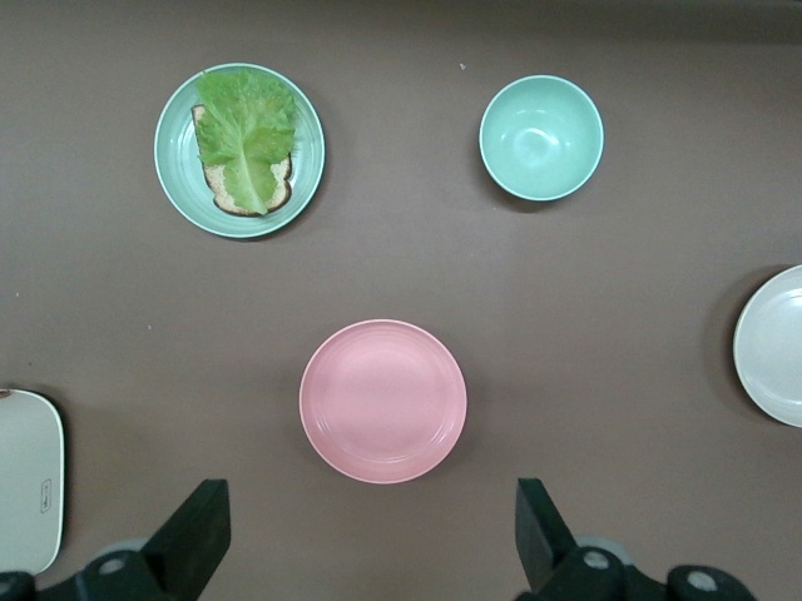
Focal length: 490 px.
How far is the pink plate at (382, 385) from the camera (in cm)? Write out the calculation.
True size ≈ 19.7 cm
Edges: (300, 401), (465, 401)
Apparent size = 465 - 300 = 165 px
Depth = focal length · true size / apparent size = 490 · 19.7 / 165 = 58.5 cm
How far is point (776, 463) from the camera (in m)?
0.592
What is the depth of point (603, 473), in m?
0.597
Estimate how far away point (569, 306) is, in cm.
58.5
